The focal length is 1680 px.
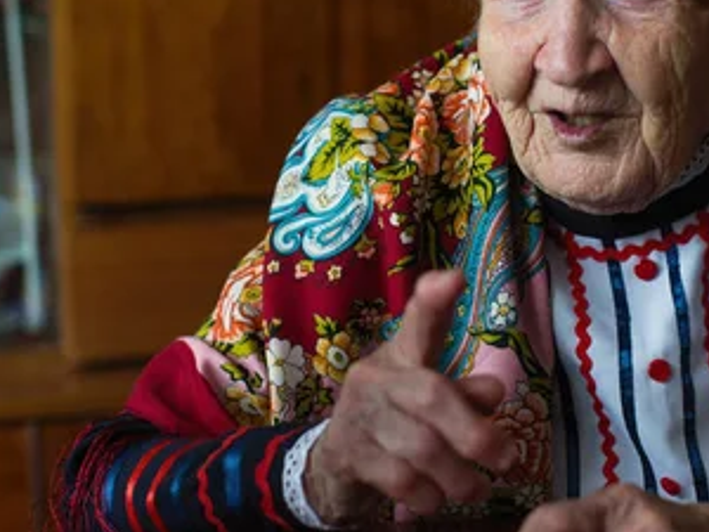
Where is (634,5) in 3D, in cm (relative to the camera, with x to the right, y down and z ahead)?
(23, -21, 135)

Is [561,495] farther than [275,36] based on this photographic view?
No

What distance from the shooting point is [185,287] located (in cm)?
240

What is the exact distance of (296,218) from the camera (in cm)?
144

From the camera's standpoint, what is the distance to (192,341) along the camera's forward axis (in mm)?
1406

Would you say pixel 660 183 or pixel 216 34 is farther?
pixel 216 34

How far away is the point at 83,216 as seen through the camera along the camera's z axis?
7.78ft

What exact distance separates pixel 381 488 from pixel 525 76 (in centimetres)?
41

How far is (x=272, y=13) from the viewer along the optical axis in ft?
7.72

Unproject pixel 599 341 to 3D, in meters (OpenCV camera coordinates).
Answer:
(0.21, 0.07, 1.43)

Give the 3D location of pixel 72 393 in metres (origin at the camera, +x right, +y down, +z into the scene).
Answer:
(-0.39, 0.18, 2.35)

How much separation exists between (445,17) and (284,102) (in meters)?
0.27

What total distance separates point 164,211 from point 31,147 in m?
0.27

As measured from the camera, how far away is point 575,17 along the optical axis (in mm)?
1326

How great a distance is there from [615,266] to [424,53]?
3.41 ft

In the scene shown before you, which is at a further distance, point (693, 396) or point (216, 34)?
point (216, 34)

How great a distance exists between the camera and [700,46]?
1369 mm

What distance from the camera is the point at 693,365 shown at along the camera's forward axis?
1.43 m

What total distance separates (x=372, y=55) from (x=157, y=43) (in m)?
0.31

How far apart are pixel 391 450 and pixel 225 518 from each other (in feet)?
0.54

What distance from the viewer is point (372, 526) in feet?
4.03
